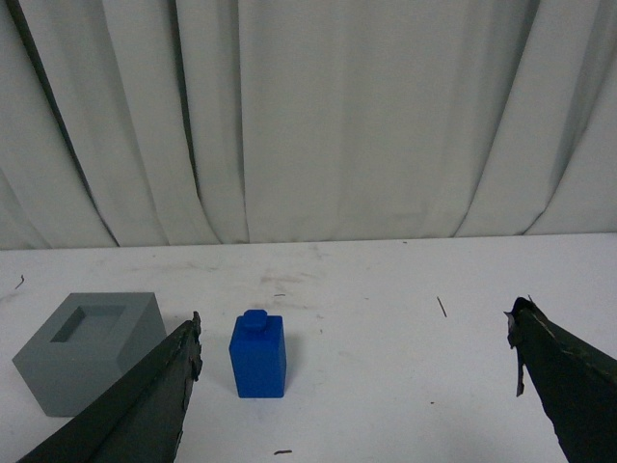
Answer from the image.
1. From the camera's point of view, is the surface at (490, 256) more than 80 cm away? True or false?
false
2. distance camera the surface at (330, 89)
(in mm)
about 479 mm
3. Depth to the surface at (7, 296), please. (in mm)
about 529 mm
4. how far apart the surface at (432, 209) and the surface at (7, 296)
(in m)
about 0.63 m
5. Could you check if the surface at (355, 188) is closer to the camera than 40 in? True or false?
true
